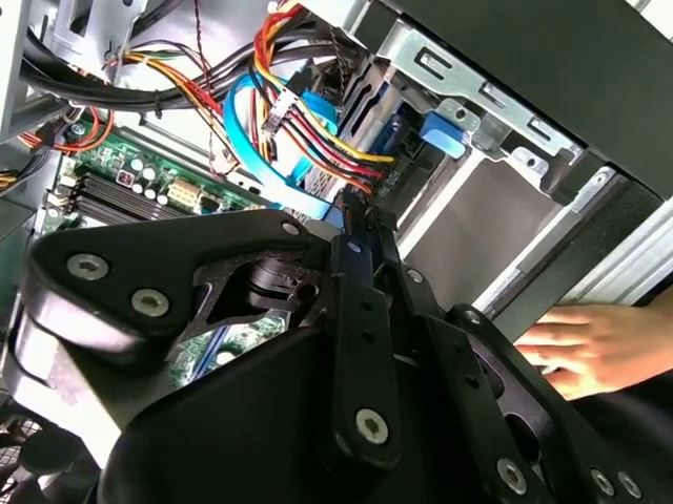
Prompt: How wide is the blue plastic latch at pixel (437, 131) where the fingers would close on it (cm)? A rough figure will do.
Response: 1 centimeter

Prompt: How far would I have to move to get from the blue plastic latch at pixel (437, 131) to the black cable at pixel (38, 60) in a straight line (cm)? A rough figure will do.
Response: 17 centimeters

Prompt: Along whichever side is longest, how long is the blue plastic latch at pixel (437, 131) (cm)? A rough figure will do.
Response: 2 centimeters

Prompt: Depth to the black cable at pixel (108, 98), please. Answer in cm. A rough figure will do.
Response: 22 centimeters

